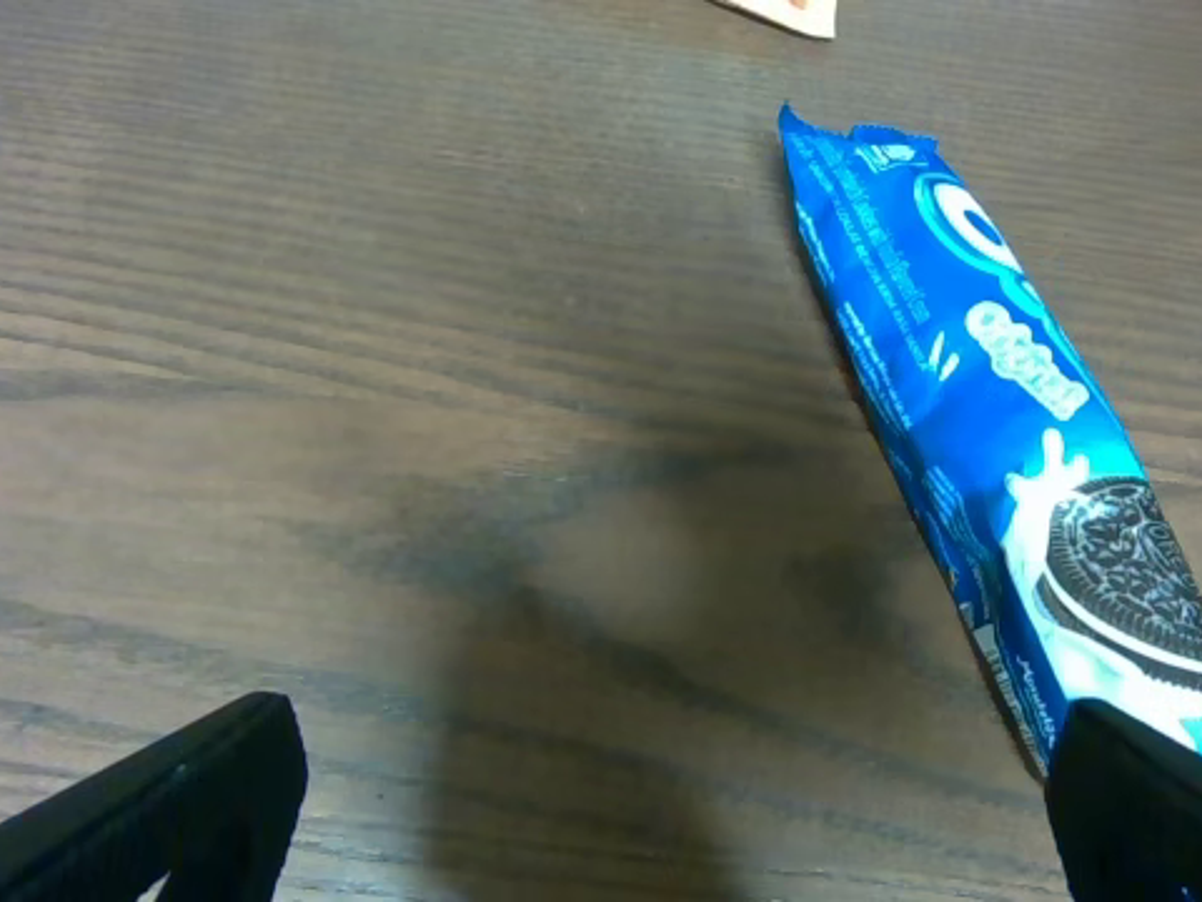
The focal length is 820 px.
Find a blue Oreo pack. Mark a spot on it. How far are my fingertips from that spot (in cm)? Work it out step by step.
Where the fingertips would meet: at (661, 740), depth ≈ 9.5 cm
Blue Oreo pack: at (1022, 479), depth ≈ 16.7 cm
Forward = object depth - fingertip depth = 16.7 - 9.5 = 7.2 cm
Right of the fingertips ≈ 7.4 cm
Down from the fingertips ≈ -2.8 cm
Straight-line distance = √(forward² + right² + down²) = √(7.2² + 7.4² + (-2.8)²) = 10.7 cm
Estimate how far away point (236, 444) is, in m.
0.20
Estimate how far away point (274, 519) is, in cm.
19.7
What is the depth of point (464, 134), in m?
0.24
